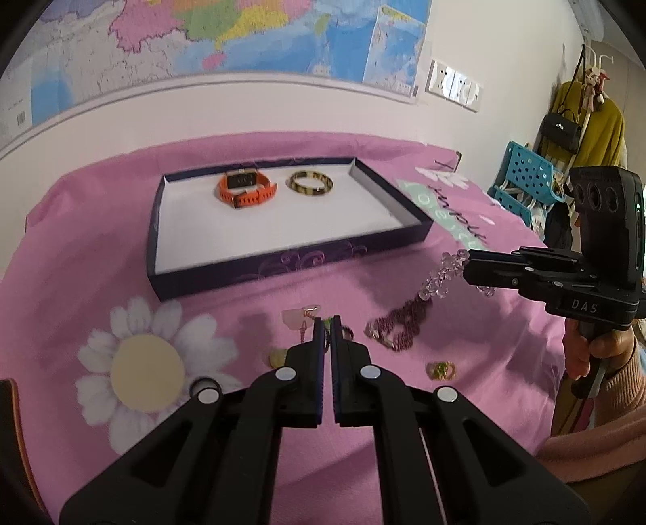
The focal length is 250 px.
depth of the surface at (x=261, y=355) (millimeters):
159
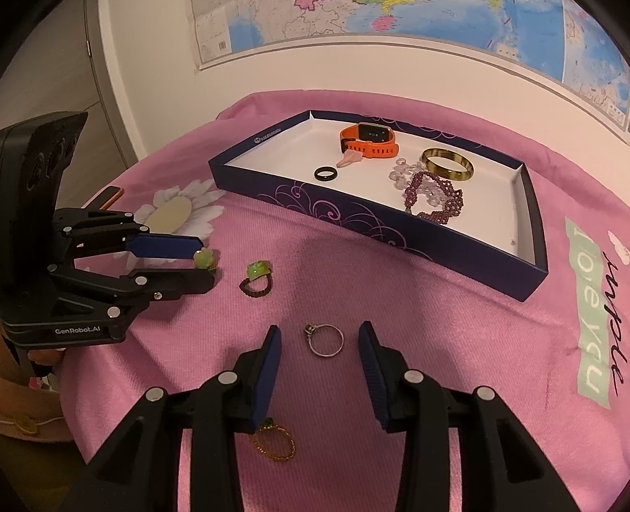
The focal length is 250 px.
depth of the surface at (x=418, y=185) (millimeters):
192
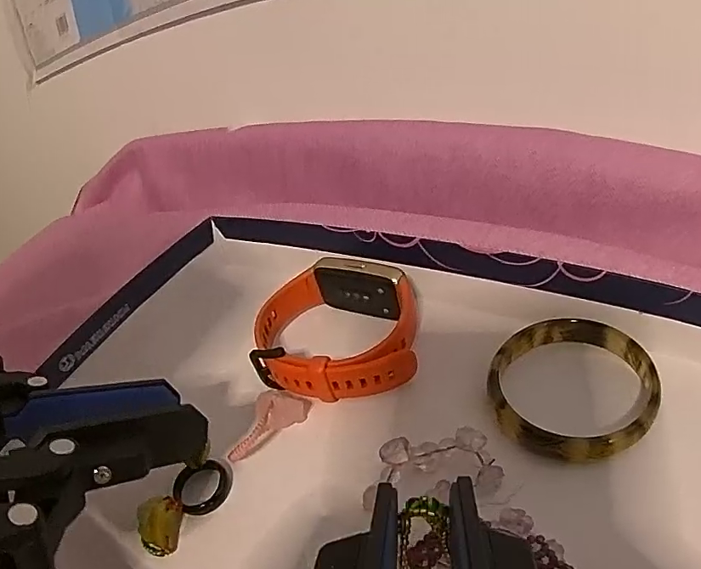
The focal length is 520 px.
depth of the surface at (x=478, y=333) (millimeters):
201
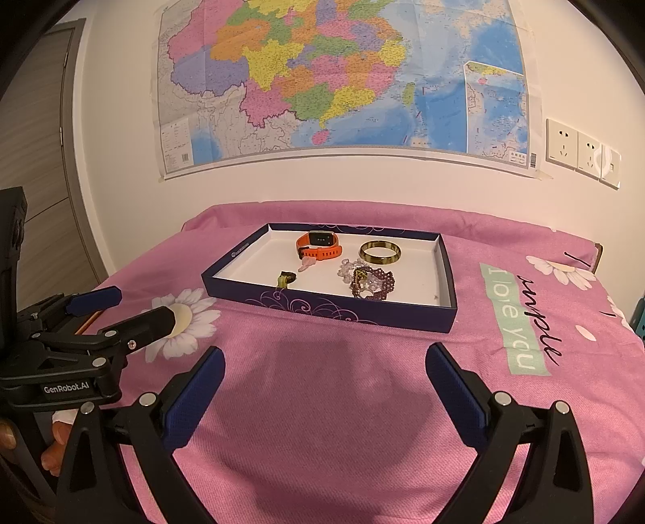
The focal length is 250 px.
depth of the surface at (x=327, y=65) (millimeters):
335
